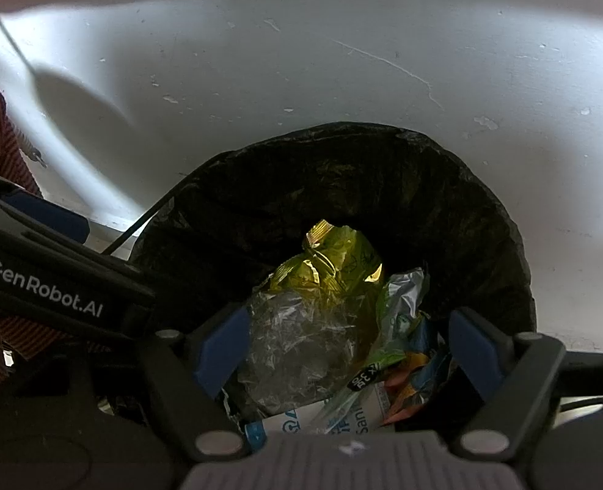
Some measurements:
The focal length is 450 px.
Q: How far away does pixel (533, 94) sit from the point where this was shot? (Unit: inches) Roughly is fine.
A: 9 inches
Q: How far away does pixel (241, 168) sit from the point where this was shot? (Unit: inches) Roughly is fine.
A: 13 inches
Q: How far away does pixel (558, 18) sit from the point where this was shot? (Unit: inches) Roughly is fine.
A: 7 inches
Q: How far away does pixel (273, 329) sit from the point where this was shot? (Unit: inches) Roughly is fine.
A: 15 inches
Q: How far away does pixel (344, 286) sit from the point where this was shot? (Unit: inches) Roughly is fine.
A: 16 inches
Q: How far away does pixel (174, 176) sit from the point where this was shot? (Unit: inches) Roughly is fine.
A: 19 inches
